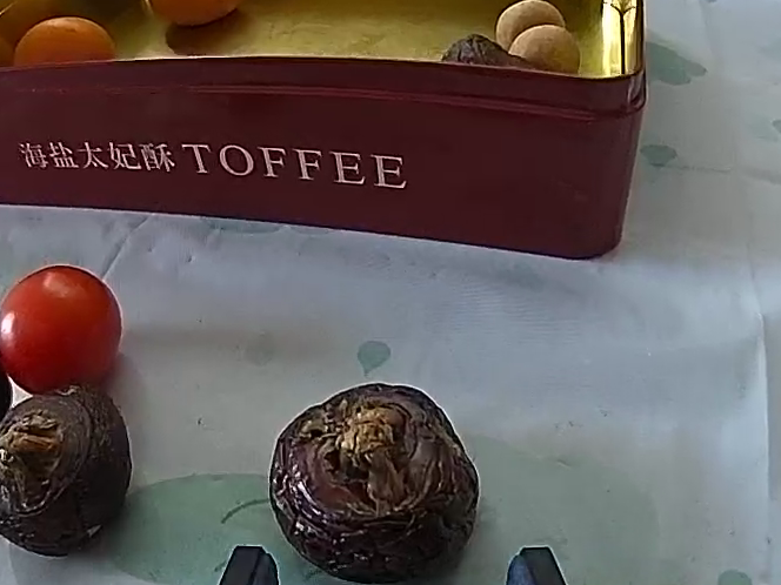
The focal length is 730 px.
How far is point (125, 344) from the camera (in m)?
0.171
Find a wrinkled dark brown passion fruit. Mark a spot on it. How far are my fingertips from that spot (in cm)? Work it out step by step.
Where the fingertips would meet: at (395, 583), depth ~ 12.9 cm
Wrinkled dark brown passion fruit: at (371, 473), depth ~ 11.8 cm
Forward = object depth - fingertip depth = 11.8 - 12.9 = -1.1 cm
Right of the fingertips ~ -0.4 cm
Down from the fingertips ~ -2.2 cm
Distance = sqrt(forward**2 + right**2 + down**2) = sqrt((-1.1)**2 + (-0.4)**2 + (-2.2)**2) = 2.5 cm
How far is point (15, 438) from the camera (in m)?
0.127
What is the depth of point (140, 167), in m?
0.190
